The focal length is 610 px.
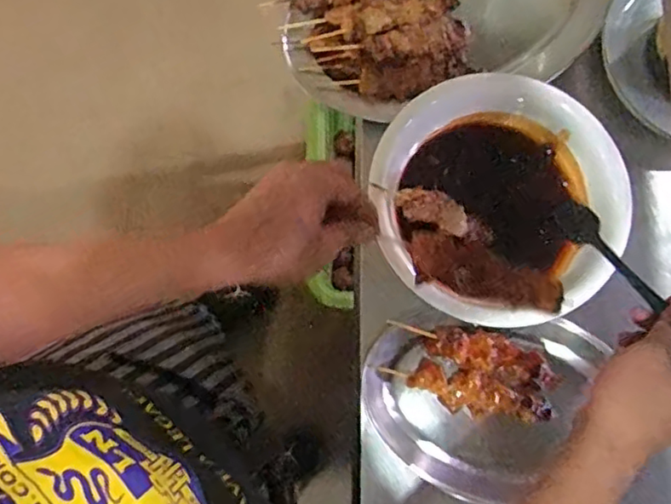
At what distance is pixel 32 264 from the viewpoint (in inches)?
14.93

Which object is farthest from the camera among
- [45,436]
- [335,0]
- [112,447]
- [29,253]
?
[335,0]

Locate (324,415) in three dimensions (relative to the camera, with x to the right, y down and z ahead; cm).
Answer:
(-2.5, 36.0, 135.7)

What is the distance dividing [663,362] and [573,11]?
47.3 centimetres

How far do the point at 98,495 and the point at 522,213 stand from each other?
0.515m

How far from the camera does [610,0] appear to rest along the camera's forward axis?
2.310ft

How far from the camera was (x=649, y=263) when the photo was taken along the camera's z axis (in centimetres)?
69.4

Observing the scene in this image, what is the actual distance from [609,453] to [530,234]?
0.999 ft

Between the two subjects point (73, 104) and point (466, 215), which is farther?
point (73, 104)

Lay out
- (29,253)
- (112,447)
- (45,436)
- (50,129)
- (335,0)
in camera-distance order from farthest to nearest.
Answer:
(50,129), (335,0), (29,253), (112,447), (45,436)

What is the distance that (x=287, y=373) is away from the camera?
1.395 meters

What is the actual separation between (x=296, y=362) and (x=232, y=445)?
0.848 m

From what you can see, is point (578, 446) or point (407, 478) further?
point (407, 478)

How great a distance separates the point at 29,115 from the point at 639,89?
1514 mm

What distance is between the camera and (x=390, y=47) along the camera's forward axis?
67.7 centimetres

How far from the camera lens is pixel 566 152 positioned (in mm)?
642

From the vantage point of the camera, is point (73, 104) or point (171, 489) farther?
point (73, 104)

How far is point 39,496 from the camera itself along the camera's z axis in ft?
0.832

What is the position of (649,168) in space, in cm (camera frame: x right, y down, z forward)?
(36.1, -9.6, 70.6)

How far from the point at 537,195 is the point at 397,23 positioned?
0.246m

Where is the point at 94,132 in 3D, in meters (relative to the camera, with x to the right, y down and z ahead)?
(-0.662, -0.328, 1.685)

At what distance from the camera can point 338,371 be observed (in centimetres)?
137.6

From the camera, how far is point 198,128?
1.686 m
